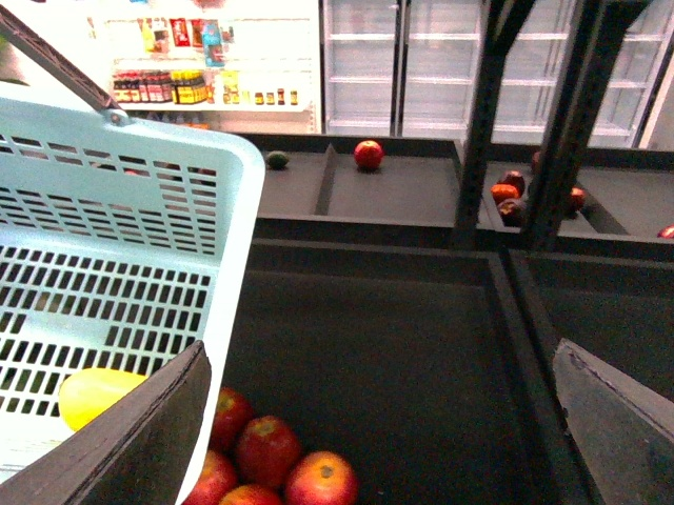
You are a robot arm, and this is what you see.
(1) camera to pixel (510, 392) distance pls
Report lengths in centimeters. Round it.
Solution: 62
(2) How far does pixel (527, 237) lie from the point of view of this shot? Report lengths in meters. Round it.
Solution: 0.83
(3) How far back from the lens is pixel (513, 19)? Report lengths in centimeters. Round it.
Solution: 68
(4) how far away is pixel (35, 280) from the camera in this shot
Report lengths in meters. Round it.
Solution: 0.46
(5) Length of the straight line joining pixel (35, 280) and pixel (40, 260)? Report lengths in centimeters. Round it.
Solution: 2
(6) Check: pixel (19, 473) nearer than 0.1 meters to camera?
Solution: Yes.
